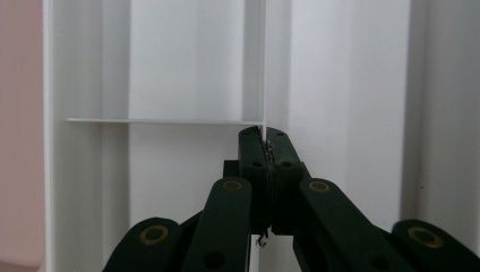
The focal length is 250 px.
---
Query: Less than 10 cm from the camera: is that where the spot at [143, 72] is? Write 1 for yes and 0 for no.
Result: 0
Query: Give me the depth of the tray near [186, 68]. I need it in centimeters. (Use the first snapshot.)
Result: about 18.1 cm
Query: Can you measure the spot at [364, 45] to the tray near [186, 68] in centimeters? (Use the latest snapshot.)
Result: about 13.0 cm
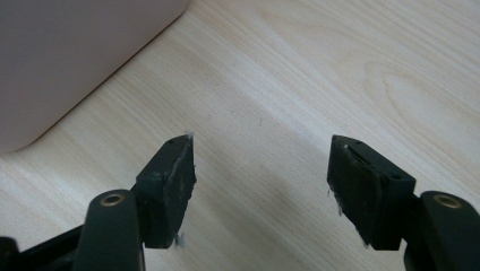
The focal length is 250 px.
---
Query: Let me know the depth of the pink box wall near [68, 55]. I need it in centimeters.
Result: about 11.1 cm
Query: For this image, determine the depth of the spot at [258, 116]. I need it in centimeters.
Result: about 14.1 cm
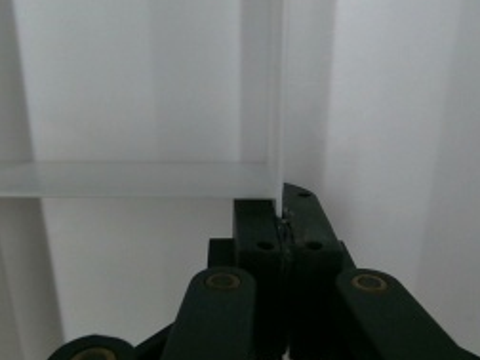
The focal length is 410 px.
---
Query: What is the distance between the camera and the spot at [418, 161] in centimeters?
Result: about 14.7 cm
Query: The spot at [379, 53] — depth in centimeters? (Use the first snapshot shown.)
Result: about 17.6 cm
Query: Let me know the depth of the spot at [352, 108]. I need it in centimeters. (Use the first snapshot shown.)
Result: about 17.7 cm
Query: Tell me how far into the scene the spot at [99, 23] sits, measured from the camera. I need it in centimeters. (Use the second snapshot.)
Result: about 11.3 cm
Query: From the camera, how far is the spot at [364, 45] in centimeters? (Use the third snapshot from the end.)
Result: about 17.6 cm
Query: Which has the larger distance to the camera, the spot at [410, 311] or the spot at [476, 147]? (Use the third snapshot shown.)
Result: the spot at [476, 147]
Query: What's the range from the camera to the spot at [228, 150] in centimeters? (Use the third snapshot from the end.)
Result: about 18.0 cm
